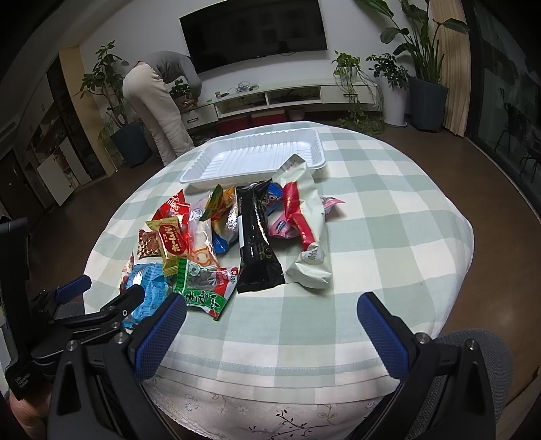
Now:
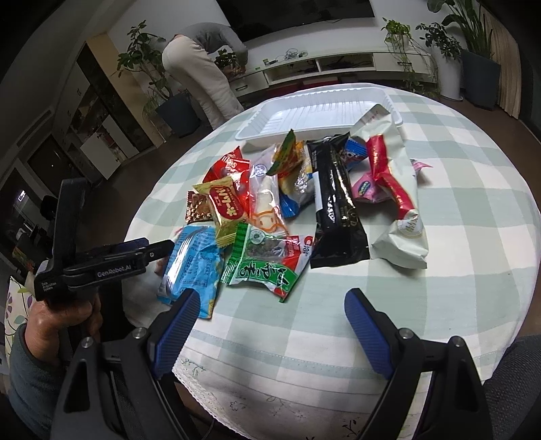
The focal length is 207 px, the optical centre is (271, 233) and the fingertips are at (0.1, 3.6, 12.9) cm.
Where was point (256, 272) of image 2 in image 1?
[194, 298]
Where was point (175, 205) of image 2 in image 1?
[128, 241]
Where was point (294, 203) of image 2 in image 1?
[224, 241]
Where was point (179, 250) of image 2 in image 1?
[133, 280]
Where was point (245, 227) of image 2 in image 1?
[185, 262]
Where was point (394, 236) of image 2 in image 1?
[299, 264]
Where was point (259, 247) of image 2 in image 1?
[196, 278]
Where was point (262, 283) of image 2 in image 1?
[199, 307]
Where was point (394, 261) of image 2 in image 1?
[304, 284]
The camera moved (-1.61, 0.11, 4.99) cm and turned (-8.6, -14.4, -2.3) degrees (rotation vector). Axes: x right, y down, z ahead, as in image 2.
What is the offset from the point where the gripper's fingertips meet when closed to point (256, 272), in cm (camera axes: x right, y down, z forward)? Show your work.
Same point in image 1: (194, 298)
Lens distortion: too large to triangulate
Estimated depth: about 16.9 cm
Right of the camera = (x - centre x) * depth / focal length = (256 - 271) * 16.9 / 207 = -1.2 cm
Down from the camera = (y - centre y) * depth / focal length = (272 - 233) * 16.9 / 207 = 3.2 cm
Offset = (right, down, depth) - fingertips = (-1.2, 3.2, 16.9) - (0.1, 3.6, 12.9) = (-1.3, -0.4, 4.0) cm
Between the fingers? no
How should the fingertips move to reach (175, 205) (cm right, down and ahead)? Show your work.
Same point in image 1: (128, 241)
Lens distortion: too large to triangulate
Estimated depth: about 31.7 cm
Right of the camera: about -16.1 cm
Down from the camera: about -4.7 cm
Offset = (right, down, depth) - fingertips = (-16.1, -4.7, 31.7) - (0.1, 3.6, 12.9) = (-16.2, -8.3, 18.8) cm
Between the fingers? no
